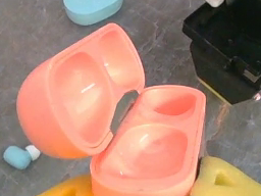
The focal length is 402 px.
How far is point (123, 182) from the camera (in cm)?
7.3
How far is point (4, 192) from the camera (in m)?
0.305
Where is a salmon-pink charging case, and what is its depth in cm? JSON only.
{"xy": [146, 167], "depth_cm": 8.3}
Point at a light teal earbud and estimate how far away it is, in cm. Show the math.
Pixel: (19, 154)
Edges: (12, 146), (30, 164)
Span in the image = sqrt((30 - 12)**2 + (164 - 146)**2) = 25 px
Physical span ~ 1.9 cm
Depth = focal length * physical span / span in the image = 402 * 1.9 / 25 = 30.6 cm
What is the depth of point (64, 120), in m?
0.073
